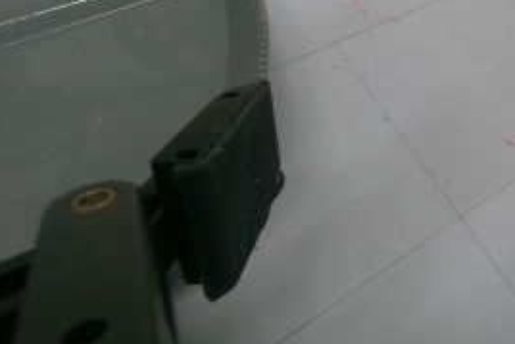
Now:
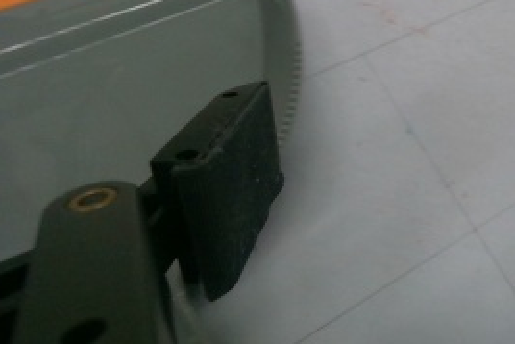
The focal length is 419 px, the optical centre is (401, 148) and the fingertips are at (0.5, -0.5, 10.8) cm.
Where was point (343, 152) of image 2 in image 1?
[316, 142]
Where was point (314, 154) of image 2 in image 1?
[286, 145]
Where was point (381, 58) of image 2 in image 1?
[353, 47]
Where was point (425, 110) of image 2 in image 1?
[402, 97]
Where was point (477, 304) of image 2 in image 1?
[467, 295]
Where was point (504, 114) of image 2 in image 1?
[483, 99]
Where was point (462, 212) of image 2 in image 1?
[445, 199]
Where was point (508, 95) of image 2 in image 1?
[486, 80]
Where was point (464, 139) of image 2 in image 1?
[443, 125]
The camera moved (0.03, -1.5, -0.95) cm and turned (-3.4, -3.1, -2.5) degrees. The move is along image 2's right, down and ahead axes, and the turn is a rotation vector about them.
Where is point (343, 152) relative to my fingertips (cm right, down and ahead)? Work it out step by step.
Match in image 1: (316, 142)
Lens distortion: small
With the camera's turn undone = (316, 142) rotated by (3.4, 3.1, 2.5) degrees = (340, 114)
Disparity in y = 114 - 152 = -38 px
Pixels from centre = 114 - 148 = -34 px
Depth = (focal length * move down - pixels from centre * move ahead) / disparity = (419 * (-1.5) - (-34) * (-0.95)) / (-38) = (-628.5 - 32.3) / (-38) = -660.8 / (-38) = 17.4 cm
Right of the camera = (x - centre x) * depth / focal length = (343 - 401) * 17.4 / 419 = -2.4 cm
Down from the camera = (y - centre y) * depth / focal length = (152 - 148) * 17.4 / 419 = 0.2 cm
From the fingertips = (right, down, depth) - fingertips = (-2.4, 0.2, 17.4) - (0.5, -0.5, 10.8) = (-2.9, 0.7, 6.6) cm
If I closed now, would that point be between the fingertips? no
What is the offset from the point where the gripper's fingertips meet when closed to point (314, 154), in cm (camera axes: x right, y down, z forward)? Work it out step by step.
Match in image 1: (286, 145)
Lens distortion: small
With the camera's turn undone = (286, 145) rotated by (3.4, 3.1, 2.5) degrees = (311, 116)
Disparity in y = 116 - 154 = -38 px
Pixels from centre = 116 - 148 = -32 px
Depth = (focal length * move down - pixels from centre * move ahead) / disparity = (419 * (-1.5) - (-32) * (-0.95)) / (-38) = (-628.5 - 30.4) / (-38) = -658.9 / (-38) = 17.3 cm
Right of the camera = (x - centre x) * depth / focal length = (314 - 401) * 17.3 / 419 = -3.6 cm
Down from the camera = (y - centre y) * depth / focal length = (154 - 148) * 17.3 / 419 = 0.2 cm
From the fingertips = (right, down, depth) - fingertips = (-3.6, 0.2, 17.3) - (0.5, -0.5, 10.8) = (-4.1, 0.7, 6.5) cm
If I closed now, would that point be between the fingertips? no
